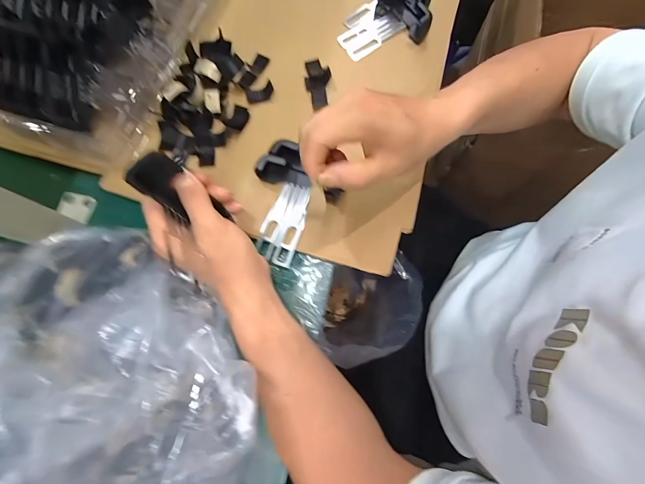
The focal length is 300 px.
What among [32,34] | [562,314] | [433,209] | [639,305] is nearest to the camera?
[639,305]

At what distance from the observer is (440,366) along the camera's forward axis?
361mm

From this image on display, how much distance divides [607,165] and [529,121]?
105mm

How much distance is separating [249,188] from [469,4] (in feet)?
2.364

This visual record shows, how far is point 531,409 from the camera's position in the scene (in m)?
0.227

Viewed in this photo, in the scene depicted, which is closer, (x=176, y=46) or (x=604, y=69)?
(x=604, y=69)

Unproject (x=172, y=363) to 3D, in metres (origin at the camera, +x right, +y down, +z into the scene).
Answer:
(-0.105, 0.085, 0.212)

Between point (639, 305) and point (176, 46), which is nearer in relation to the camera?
point (639, 305)

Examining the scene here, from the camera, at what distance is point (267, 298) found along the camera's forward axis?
27.5 cm

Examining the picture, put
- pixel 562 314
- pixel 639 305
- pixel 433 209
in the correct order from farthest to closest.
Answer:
pixel 433 209
pixel 562 314
pixel 639 305

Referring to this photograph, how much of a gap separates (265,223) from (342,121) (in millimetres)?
170

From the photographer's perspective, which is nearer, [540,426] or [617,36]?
[540,426]

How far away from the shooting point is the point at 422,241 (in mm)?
533

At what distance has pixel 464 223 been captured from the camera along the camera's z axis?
542 millimetres

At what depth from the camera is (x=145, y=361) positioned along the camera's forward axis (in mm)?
218

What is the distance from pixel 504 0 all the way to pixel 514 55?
1.511ft

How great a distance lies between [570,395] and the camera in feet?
0.664

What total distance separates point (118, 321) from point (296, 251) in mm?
180

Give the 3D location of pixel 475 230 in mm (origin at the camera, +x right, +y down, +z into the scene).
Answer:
(271, -20, 534)

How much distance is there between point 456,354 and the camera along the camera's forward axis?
35.5cm

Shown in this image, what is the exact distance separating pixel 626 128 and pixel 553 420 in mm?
249

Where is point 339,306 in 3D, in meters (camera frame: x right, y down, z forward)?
(0.038, 0.141, 0.663)

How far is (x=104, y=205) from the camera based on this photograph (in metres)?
0.369
